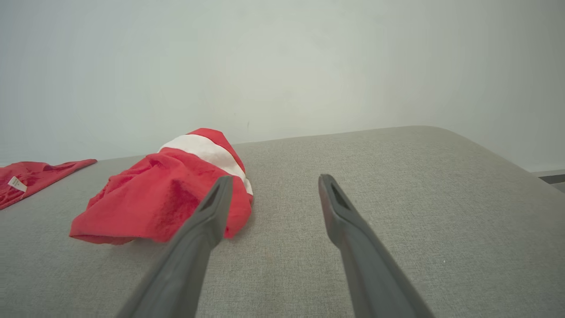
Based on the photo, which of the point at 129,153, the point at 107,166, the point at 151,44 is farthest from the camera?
the point at 129,153

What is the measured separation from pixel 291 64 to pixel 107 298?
59.5 centimetres

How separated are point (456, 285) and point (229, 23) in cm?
66.4

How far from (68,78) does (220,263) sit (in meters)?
0.787

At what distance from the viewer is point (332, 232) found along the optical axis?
0.292 feet

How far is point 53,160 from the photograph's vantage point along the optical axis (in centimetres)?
73.1

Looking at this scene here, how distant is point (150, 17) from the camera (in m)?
0.534

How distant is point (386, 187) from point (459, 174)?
115 mm

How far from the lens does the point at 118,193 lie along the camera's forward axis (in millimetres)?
204

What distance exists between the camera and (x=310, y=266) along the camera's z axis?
209 millimetres

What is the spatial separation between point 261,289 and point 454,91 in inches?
28.50

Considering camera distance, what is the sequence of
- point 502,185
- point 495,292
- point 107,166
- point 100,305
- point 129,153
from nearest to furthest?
point 495,292, point 100,305, point 502,185, point 107,166, point 129,153

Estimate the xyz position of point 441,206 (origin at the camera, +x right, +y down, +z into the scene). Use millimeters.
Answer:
(190, 36, 251)

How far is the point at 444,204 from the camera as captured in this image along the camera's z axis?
252 mm

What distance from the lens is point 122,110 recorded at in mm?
646

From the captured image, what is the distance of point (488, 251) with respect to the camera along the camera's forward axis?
0.646 ft

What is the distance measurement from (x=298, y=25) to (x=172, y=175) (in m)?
0.520

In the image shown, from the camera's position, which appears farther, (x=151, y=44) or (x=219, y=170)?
(x=151, y=44)

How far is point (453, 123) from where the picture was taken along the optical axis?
0.627 metres

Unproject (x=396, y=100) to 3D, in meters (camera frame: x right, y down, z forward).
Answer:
(0.327, -0.216, 0.606)

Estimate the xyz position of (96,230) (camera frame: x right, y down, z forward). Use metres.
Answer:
(-0.171, 0.051, 0.192)

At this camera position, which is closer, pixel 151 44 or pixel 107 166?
pixel 107 166
